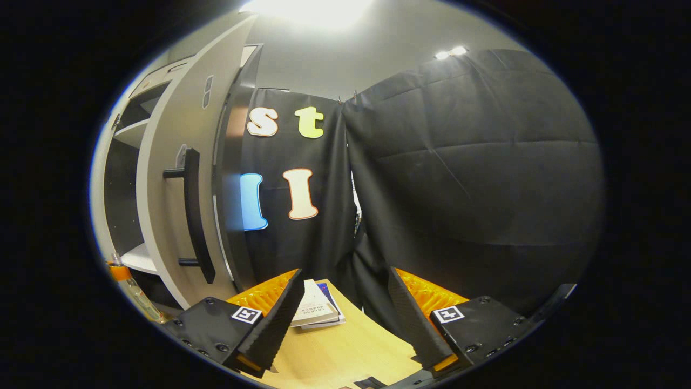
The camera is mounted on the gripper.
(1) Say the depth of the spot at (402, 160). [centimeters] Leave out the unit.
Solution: 73.5
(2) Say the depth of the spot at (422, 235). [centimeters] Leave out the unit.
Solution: 68.1
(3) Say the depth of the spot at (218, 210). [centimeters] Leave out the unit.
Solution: 29.0
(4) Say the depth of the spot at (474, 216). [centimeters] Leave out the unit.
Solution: 49.0
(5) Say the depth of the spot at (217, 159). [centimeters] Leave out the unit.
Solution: 28.0
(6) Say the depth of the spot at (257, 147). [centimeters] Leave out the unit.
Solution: 81.6
